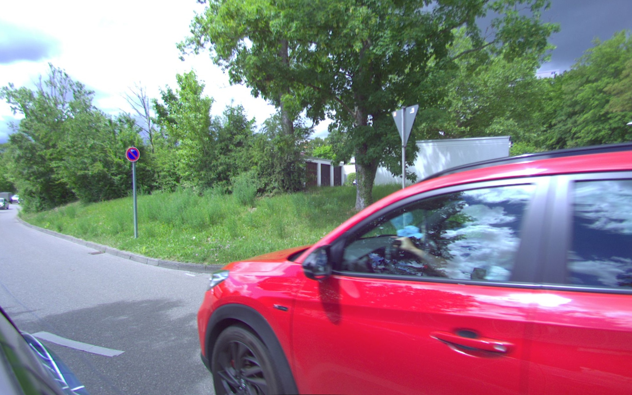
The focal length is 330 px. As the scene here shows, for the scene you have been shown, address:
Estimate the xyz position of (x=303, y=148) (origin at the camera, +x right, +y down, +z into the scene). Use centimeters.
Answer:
(-33, -210, 1474)

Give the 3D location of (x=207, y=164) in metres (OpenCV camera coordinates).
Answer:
(-5.34, -1.62, 16.92)

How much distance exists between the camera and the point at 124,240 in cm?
1025

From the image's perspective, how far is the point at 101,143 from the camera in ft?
73.6

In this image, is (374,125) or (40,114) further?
(40,114)

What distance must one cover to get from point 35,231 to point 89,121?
7.67 metres

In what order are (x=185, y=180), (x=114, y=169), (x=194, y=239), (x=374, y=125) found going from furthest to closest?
(x=114, y=169) → (x=185, y=180) → (x=374, y=125) → (x=194, y=239)

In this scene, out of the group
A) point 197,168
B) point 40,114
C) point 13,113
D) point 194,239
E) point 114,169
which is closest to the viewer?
point 194,239

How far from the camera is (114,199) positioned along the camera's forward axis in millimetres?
22414

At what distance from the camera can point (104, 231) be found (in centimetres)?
1227

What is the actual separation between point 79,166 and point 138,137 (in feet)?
15.2

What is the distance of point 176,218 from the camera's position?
10533 mm

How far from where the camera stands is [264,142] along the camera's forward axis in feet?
47.3

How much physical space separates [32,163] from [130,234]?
74.8ft

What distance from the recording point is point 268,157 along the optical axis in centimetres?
1445

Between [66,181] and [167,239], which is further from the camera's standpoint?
[66,181]

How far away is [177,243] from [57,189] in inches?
947

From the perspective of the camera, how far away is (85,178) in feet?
73.8

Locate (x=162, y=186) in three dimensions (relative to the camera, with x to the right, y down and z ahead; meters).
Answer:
(-10.20, -0.66, 22.46)

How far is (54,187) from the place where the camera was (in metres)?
26.9

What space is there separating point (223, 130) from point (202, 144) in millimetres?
1300

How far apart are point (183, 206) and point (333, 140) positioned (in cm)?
4666

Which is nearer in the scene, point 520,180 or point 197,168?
point 520,180
